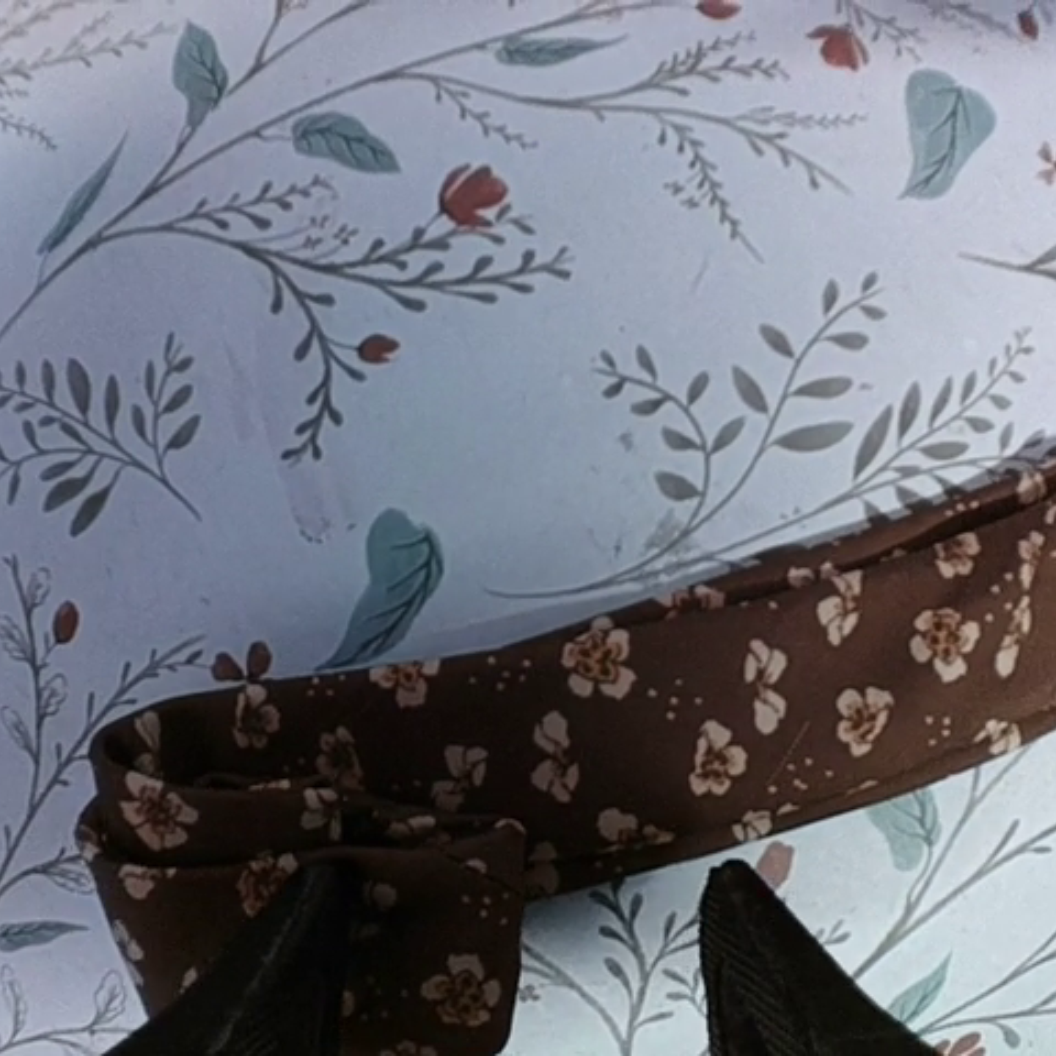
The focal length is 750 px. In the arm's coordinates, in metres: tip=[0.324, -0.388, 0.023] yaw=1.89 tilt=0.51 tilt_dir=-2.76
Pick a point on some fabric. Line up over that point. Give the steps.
Fabric: pixel (815, 683)
Going straight down, the gripper lands at: (523, 897)
Error right in the picture ≈ 0.043 m
Error up in the picture ≈ 0.028 m
Picture right, in the arm's axes = (cos(yaw), sin(yaw)) = (cos(1.89), sin(1.89)) = (-0.314, 0.949)
Picture up, in the arm's axes = (-sin(yaw), cos(yaw)) = (-0.949, -0.314)
Move = error right × picture right + error up × picture up = 0.043 × (-0.314, 0.949) + 0.028 × (-0.949, -0.314) = (-0.040, 0.032) m
Goal = tip + move = (0.324, -0.388) + (-0.040, 0.032) = (0.284, -0.356) m
Length of the move = √((-0.040)² + 0.032²) = 0.051 m
Lined up already (within 0.02 m)? 0.051 ≥ 0.02, so no
